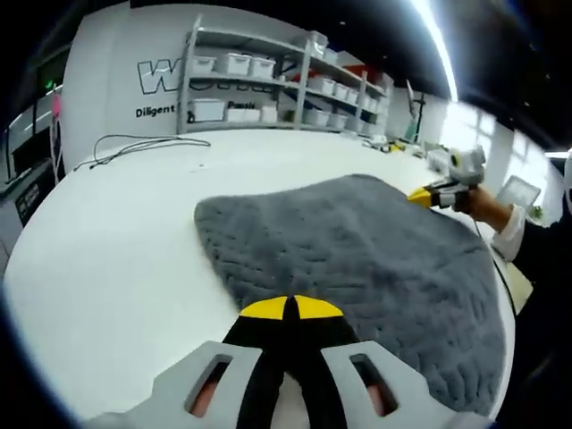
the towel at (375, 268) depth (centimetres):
15
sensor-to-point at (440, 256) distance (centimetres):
17
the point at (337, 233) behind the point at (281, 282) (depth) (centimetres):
6
